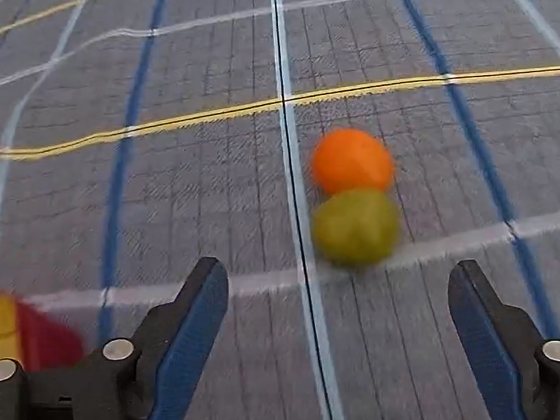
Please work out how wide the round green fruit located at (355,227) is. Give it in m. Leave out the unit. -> 0.036
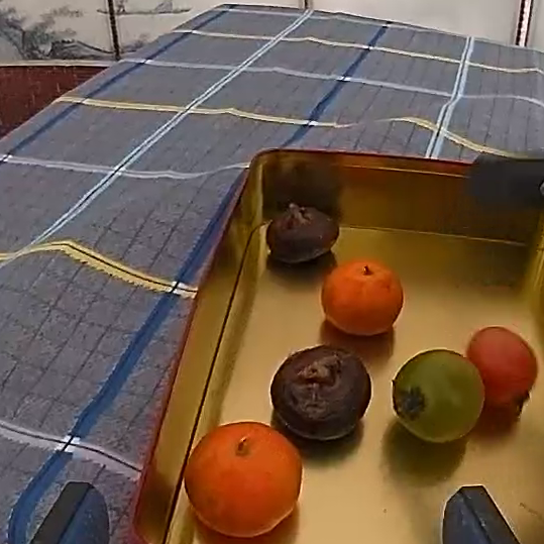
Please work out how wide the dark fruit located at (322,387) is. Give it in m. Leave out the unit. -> 0.039
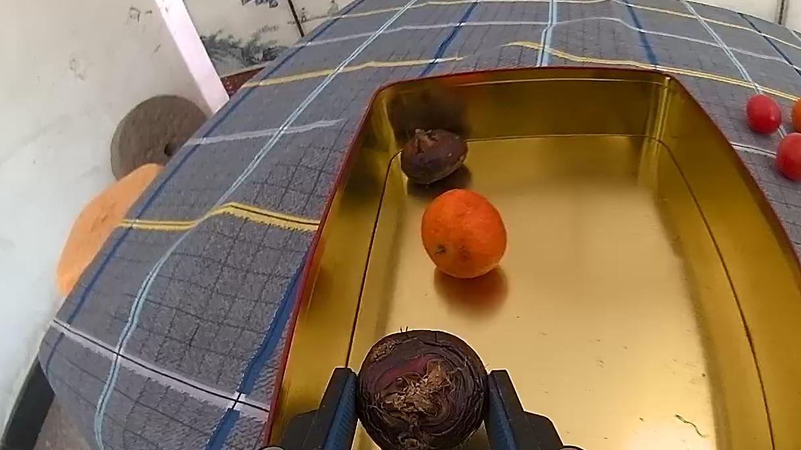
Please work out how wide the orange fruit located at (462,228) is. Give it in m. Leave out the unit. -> 0.033
